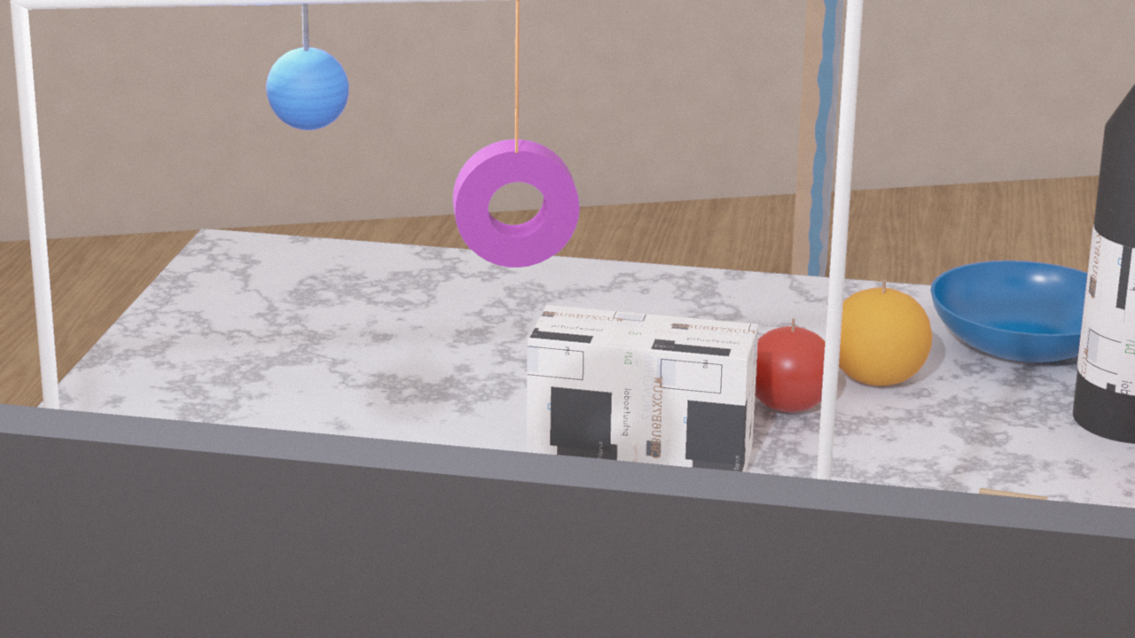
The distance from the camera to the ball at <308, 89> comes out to 1.17 metres.
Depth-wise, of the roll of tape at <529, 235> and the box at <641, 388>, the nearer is the roll of tape.
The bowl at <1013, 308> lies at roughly 1.92 metres from the camera.
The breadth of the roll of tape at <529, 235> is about 0.07 metres.
